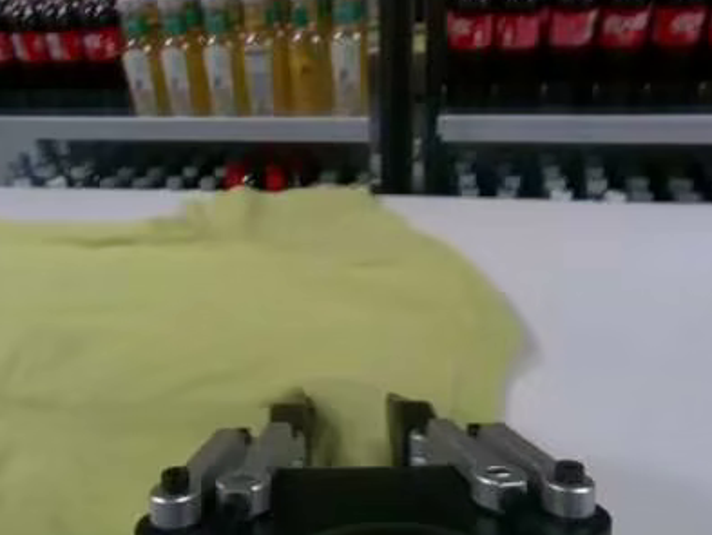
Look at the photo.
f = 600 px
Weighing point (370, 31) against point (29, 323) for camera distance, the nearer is point (29, 323).
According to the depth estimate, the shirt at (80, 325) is 33.8 cm from the camera.
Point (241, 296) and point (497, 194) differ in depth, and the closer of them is point (241, 296).
